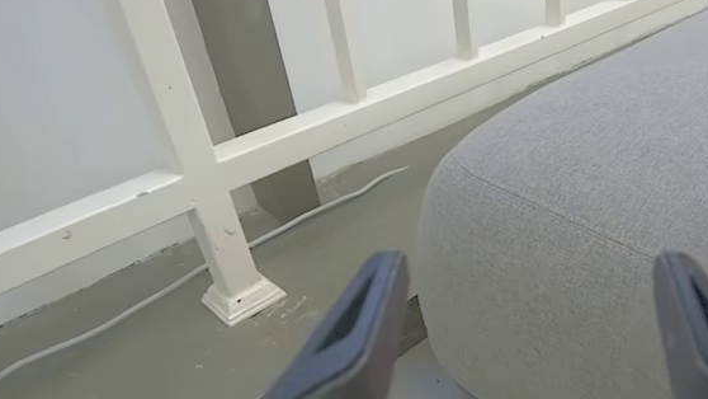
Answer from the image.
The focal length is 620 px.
Operator: More than 50 inches between the camera and the white railing near (204, 169)? Format: JSON
Robot: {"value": false}
Operator: Nearer to camera: the surface at (245, 311), or the surface at (499, 253)? Format: JSON
Robot: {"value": "surface at (499, 253)"}
Operator: Give me the depth of the surface at (98, 50). Use inches. Format: JSON
Robot: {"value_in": 32.7}
Operator: For this image, determine the depth of the surface at (407, 29). Use inches. Format: JSON
Robot: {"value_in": 42.5}
Operator: How far back from the lens is the surface at (654, 15) in inches? Format: JSON
Robot: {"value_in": 42.2}
Operator: Along the viewing direction, how far away is the surface at (59, 303) in inches? Format: JSON
Robot: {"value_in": 33.2}
